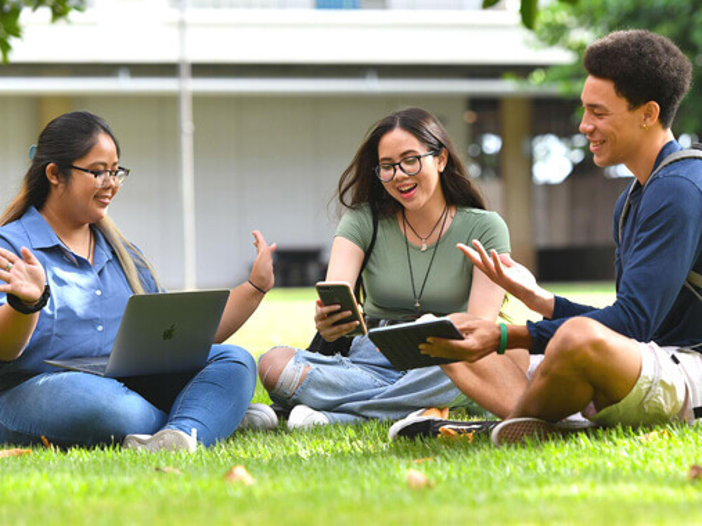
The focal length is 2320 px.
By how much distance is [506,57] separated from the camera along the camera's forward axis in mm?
47084

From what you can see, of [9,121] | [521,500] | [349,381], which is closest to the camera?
[521,500]

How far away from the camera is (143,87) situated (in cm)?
4537

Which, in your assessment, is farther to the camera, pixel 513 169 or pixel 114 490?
pixel 513 169

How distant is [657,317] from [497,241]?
293 centimetres

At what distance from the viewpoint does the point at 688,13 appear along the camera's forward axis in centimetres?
3989

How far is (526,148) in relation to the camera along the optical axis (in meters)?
52.9

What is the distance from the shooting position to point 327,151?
168 feet

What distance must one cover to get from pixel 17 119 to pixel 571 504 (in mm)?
44022

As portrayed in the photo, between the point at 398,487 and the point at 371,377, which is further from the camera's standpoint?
the point at 371,377

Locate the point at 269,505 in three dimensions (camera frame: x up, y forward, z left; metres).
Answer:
(-0.61, 5.86, 0.21)

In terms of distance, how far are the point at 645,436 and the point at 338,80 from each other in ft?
128

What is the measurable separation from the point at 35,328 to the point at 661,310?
7.85 ft

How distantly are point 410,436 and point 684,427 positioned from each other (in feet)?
3.73

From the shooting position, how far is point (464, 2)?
51780 millimetres

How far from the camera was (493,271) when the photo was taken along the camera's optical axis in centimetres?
748

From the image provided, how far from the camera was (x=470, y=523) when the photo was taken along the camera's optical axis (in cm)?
530

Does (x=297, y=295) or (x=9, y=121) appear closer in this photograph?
(x=297, y=295)

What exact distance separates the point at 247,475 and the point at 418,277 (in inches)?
144

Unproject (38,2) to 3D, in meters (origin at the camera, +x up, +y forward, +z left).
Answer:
(1.56, 13.90, 1.87)

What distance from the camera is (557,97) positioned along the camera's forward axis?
172 feet

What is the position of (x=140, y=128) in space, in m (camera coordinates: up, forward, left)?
(2.91, 50.16, 4.54)

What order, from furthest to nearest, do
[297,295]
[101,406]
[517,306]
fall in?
1. [297,295]
2. [517,306]
3. [101,406]
